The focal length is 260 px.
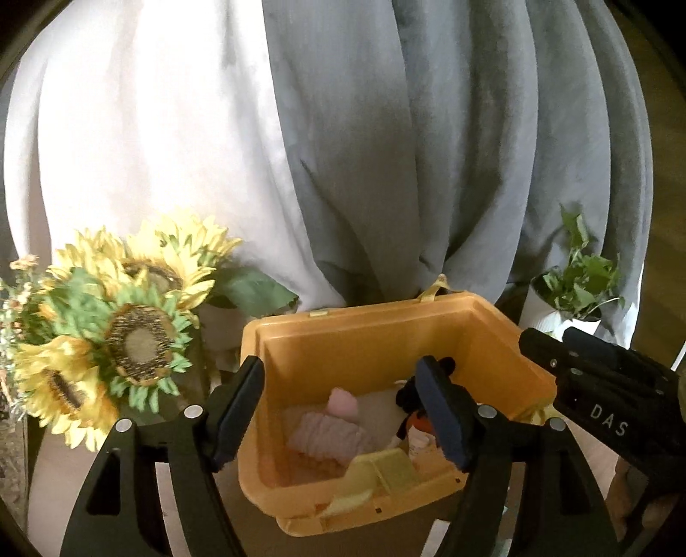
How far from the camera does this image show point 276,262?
0.306 metres

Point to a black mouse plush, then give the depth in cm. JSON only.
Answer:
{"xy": [407, 396], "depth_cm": 27.5}

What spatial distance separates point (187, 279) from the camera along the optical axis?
168 mm

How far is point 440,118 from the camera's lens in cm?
24.1

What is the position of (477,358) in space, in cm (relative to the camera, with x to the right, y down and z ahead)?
(17.7, 8.6, 29.7)

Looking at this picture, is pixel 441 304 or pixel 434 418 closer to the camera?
pixel 434 418

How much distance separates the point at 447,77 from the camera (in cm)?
21.5

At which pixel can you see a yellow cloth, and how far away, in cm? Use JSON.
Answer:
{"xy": [377, 471], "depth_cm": 11.9}

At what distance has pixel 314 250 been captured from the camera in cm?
38.7

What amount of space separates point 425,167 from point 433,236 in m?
0.102

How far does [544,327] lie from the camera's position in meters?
0.278

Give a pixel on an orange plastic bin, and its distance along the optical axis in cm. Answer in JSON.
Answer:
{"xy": [377, 339], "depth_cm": 29.3}

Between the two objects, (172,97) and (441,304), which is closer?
(172,97)

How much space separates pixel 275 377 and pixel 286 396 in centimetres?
4.3

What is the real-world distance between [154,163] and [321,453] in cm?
36.9

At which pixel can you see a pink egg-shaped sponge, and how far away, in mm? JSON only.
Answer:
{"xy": [343, 401], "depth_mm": 286}

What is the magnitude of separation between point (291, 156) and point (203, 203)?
132mm

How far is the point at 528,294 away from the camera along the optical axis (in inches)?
12.93

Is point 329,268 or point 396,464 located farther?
point 329,268

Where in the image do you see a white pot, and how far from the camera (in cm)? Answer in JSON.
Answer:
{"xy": [541, 315], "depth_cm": 28.6}

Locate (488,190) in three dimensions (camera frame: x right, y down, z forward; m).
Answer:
(0.194, -0.131, 0.285)

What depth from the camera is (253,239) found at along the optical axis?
0.924 ft
